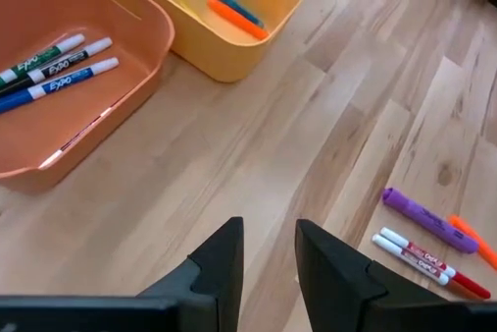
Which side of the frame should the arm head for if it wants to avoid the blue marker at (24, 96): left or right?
Right
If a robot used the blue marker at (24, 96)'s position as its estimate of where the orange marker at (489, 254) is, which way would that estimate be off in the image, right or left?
Left
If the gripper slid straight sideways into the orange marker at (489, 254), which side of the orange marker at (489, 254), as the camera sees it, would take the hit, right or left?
Left
